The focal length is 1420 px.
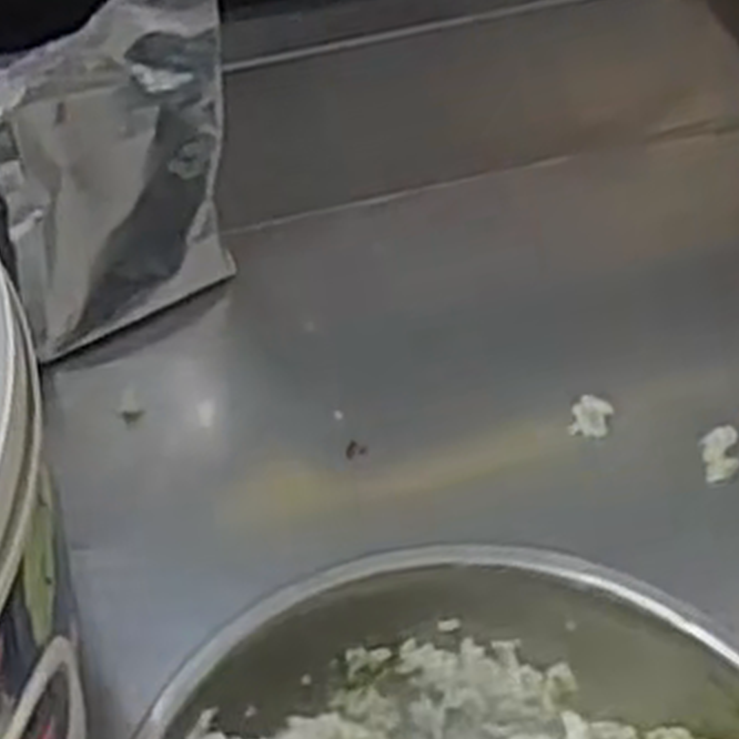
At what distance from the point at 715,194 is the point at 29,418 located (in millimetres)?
463

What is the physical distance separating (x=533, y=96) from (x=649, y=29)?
0.205ft

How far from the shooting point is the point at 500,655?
469 millimetres

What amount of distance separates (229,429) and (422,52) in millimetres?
233

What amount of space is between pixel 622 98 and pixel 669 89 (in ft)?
0.071

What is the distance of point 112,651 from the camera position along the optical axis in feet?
2.001

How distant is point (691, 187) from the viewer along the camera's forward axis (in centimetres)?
70.3

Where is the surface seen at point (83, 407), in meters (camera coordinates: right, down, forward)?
(-0.123, 0.016, 0.601)

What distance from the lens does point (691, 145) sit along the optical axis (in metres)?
0.699

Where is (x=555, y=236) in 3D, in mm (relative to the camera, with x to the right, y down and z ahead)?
(88, -64, 700)

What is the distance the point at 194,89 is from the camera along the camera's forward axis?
0.528 meters

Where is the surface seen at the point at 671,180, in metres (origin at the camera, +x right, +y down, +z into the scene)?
(0.142, -0.090, 0.702)

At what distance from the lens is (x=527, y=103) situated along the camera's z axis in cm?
72.7

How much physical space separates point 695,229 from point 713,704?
12.20 inches

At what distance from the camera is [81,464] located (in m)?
0.601

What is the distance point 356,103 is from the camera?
740 mm

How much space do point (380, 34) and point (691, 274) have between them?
211mm

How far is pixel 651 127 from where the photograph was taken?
698 mm
